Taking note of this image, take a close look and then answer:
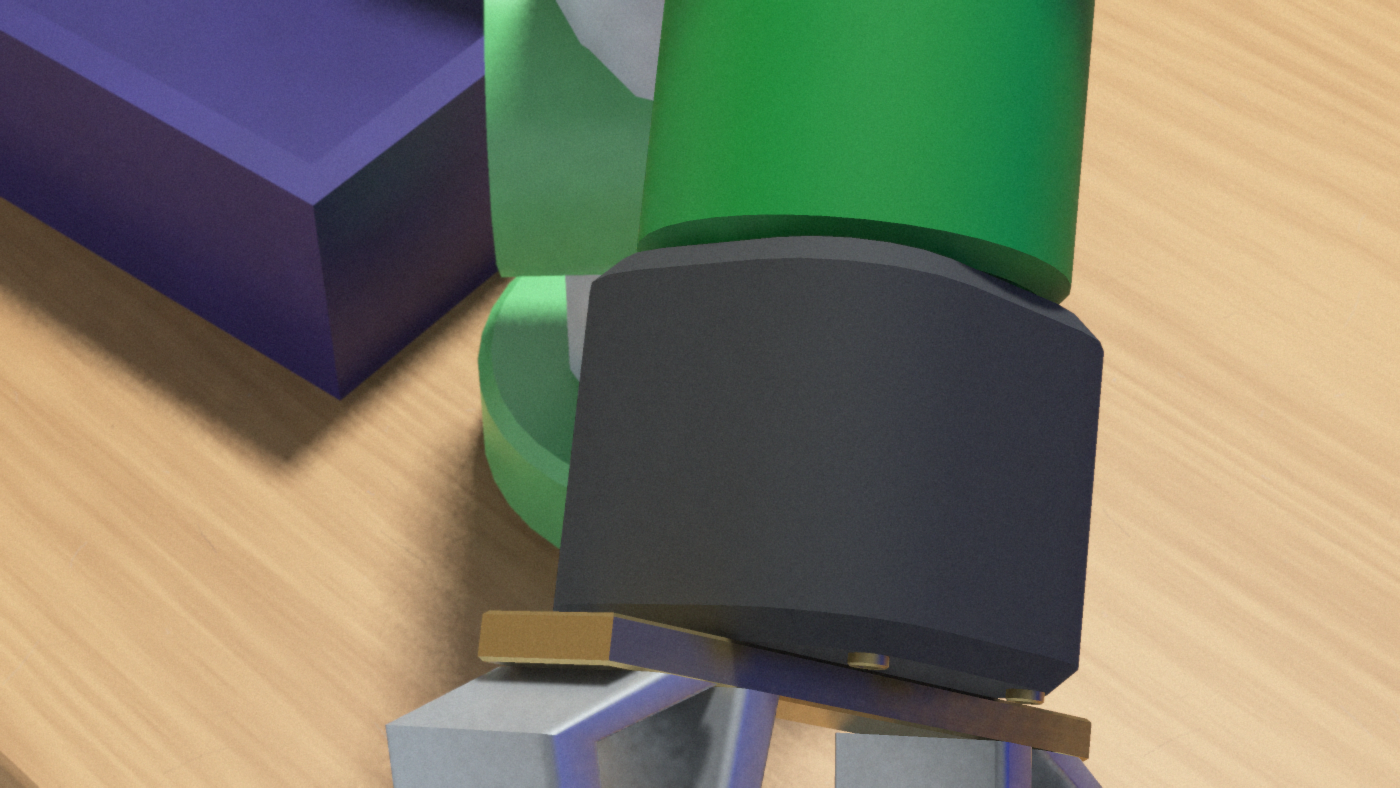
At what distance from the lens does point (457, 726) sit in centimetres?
31.1

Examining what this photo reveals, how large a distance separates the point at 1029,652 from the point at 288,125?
0.572 meters

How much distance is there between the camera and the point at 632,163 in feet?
2.166

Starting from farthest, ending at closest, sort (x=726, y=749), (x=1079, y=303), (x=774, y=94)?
(x=1079, y=303), (x=774, y=94), (x=726, y=749)

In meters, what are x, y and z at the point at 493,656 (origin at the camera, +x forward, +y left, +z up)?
(0.325, 0.024, -0.031)

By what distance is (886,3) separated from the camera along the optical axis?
13.57 inches

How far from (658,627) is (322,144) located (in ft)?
1.881

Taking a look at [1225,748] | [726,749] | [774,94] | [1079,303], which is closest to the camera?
[726,749]

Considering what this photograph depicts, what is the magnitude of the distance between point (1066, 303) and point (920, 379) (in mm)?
500

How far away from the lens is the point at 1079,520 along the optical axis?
14.04 inches

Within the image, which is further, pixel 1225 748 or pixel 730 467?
pixel 1225 748

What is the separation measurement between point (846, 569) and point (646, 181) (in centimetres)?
6.6

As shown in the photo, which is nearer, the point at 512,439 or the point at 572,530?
the point at 572,530

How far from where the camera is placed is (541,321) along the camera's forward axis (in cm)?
77.1

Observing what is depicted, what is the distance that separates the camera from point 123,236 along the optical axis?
2.700ft

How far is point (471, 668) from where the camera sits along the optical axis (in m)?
0.729

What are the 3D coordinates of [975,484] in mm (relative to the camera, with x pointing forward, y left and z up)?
(338, -34, -11)

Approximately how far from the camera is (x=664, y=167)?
0.358m

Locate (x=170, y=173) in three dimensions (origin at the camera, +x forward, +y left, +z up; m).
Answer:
(0.783, 0.149, 0.062)

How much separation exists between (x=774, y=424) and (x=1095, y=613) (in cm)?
42.5

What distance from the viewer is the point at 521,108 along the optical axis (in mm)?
655

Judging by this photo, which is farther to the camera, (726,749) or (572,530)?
(572,530)

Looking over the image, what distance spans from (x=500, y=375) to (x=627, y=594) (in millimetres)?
420
